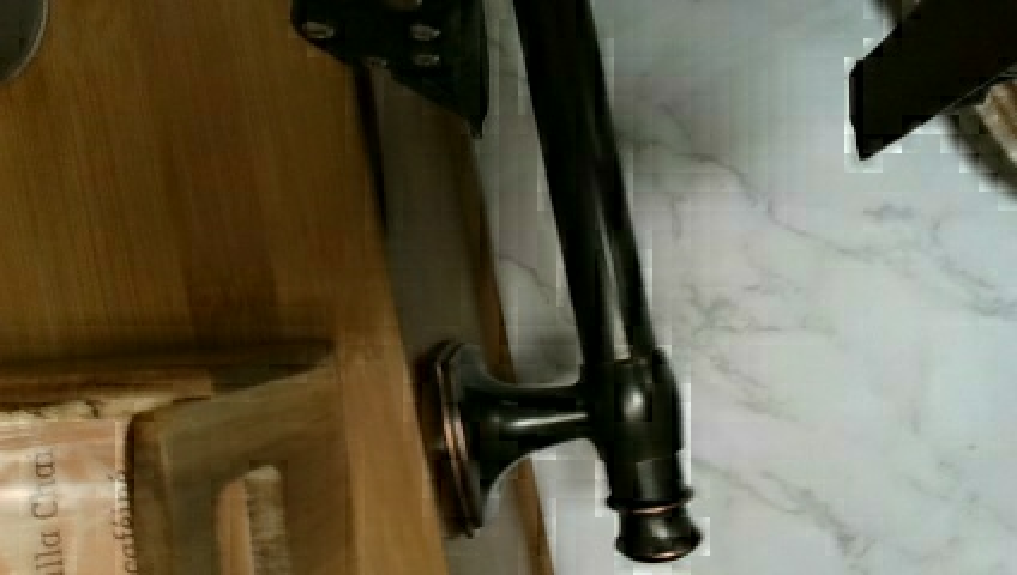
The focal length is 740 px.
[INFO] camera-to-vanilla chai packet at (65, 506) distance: 136 mm
